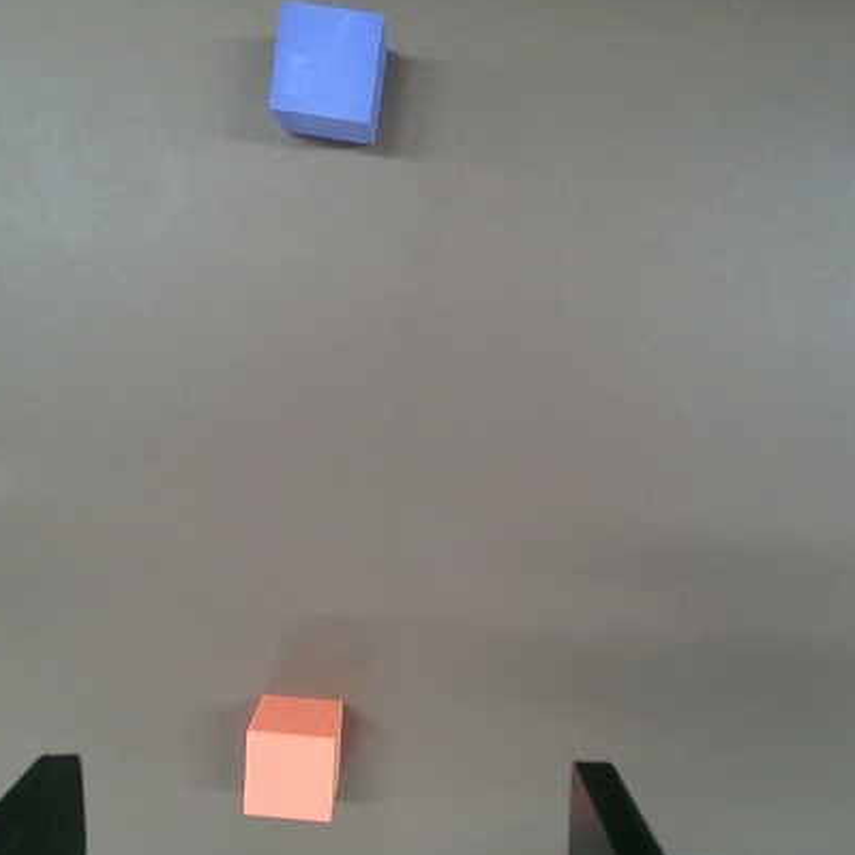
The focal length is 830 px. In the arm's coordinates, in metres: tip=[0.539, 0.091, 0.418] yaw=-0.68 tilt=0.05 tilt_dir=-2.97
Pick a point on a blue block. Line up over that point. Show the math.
Blue block: pixel (333, 48)
Going straight down, the gripper lands at: (389, 465)
Gap right in the picture: about -0.029 m
Gap up in the picture: about 0.254 m
Picture right, in the arm's axes = (cos(yaw), sin(yaw)) = (cos(-0.68), sin(-0.68)) = (0.778, -0.629)
Picture up, in the arm's axes = (-sin(yaw), cos(yaw)) = (0.629, 0.778)
Move = gap right * picture right + gap up * picture up = -0.029 * (0.778, -0.629) + 0.254 * (0.629, 0.778) = (0.137, 0.216) m
Goal = tip + move = (0.539, 0.091) + (0.137, 0.216) = (0.676, 0.307) m
Length of the move = sqrt(0.137^2 + 0.216^2) = 0.256 m
Lined up before the move (within 0.02 m)? 0.256 >= 0.02, so no
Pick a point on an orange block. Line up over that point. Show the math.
Orange block: pixel (294, 729)
Going straight down, the gripper lands at: (389, 465)
Gap right in the picture: about -0.066 m
Gap up in the picture: about -0.178 m
Picture right, in the arm's axes = (cos(yaw), sin(yaw)) = (cos(-0.68), sin(-0.68)) = (0.778, -0.629)
Picture up, in the arm's axes = (-sin(yaw), cos(yaw)) = (0.629, 0.778)
Move = gap right * picture right + gap up * picture up = -0.066 * (0.778, -0.629) + (-0.178) * (0.629, 0.778) = (-0.163, -0.097) m
Goal = tip + move = (0.539, 0.091) + (-0.163, -0.097) = (0.376, -0.006) m
Length of the move = sqrt((-0.163)^2 + (-0.097)^2) = 0.190 m
Lined up before the move (within 0.02 m)? 0.190 >= 0.02, so no
